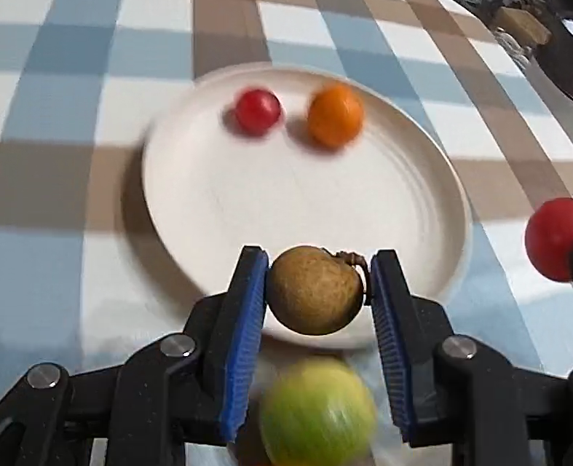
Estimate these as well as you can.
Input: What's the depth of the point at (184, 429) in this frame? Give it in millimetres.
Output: 73 millimetres
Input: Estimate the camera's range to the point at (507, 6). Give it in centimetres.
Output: 174.3 centimetres
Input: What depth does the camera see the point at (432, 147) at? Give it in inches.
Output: 13.4 inches
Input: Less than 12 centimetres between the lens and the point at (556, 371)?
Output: No
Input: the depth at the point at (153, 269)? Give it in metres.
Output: 0.260 metres
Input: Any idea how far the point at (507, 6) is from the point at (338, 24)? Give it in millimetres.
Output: 1815 millimetres
